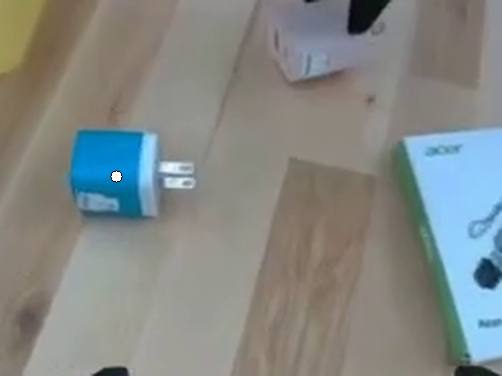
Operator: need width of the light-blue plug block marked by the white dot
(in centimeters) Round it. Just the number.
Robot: 4
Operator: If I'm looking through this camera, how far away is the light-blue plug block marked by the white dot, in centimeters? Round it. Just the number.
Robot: 29
